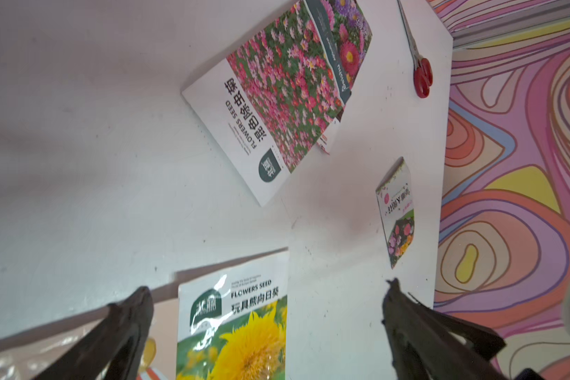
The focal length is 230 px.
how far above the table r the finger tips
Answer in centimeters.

9.2 centimetres

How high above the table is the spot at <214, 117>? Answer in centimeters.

0.0 centimetres

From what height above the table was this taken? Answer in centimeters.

16.3 centimetres

